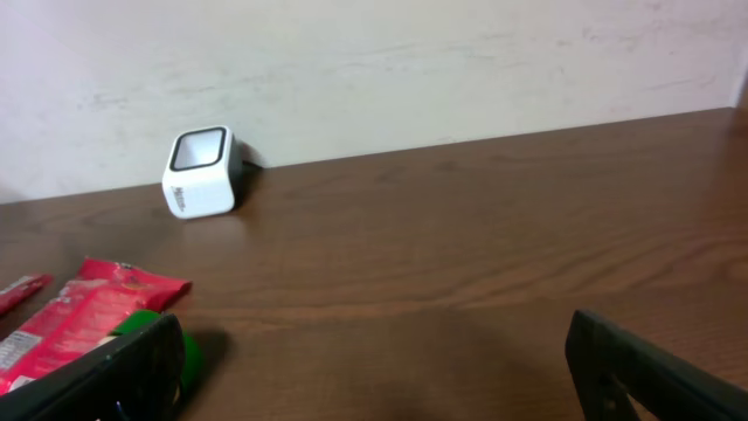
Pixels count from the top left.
Question: Which side of the gripper, from the camera's view, would an incorrect description put the packet at column 112, row 290 on, right or left?
Answer: Right

Question: Suppose the packet at column 112, row 290 was the goal and the gripper had been traveling to the left as the camera sees it. Has it overshot or stopped short?
Answer: Stopped short

Question: If the goal is to get the white cube scanner farther from the photo's vertical midline, should I tap its left or right side?
Answer: Right

Question: If a hook dragged the white cube scanner horizontally until it reached the nearer side edge of the picture, would it move right or left?
Answer: Left

